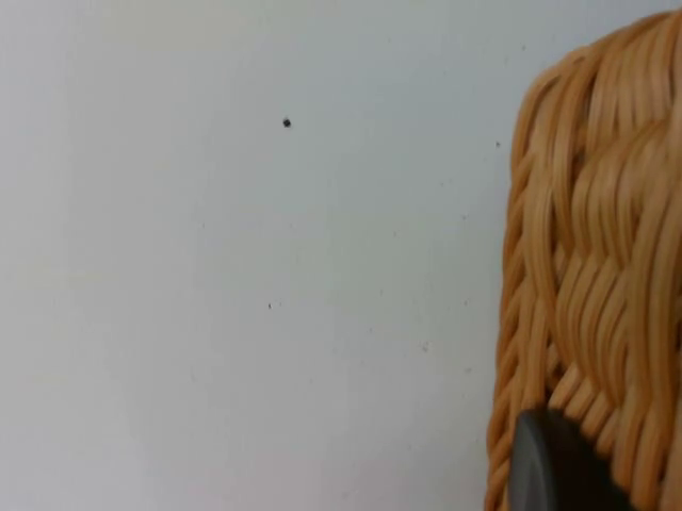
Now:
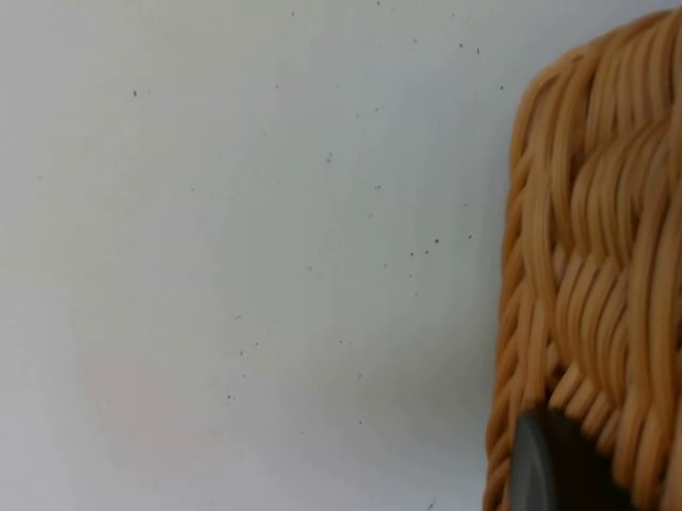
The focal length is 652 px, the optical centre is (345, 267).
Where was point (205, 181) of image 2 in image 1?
[330, 379]
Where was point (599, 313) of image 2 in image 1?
moved
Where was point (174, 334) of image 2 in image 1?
out of view
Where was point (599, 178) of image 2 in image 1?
moved
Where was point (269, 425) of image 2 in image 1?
out of view
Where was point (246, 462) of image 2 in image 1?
out of view
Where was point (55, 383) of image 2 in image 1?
out of view
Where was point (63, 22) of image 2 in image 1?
[229, 260]
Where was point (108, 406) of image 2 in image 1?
out of view
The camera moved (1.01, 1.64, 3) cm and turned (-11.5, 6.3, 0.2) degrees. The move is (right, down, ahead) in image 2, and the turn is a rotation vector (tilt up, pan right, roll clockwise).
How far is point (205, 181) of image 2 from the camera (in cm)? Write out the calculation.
In image 1: (330, 379)
Lens distortion: small
Without the rotation = (330, 379) rotated by (11.5, -6.3, -0.2) degrees = (258, 247)
Shift in y = 247 - 181 = 66 px
Pixels from centre = 247 - 267 = -20 px
Depth = (focal length * move down - pixels from centre * move ahead) / shift = (652 * 1.64 - (-20) * 3) / 66 = (1069.28 - (-60)) / 66 = 1129.28 / 66 = 17.1 cm
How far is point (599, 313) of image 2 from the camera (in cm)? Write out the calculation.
In image 1: it moved, so can't triangulate
Estimated depth: about 11.1 cm
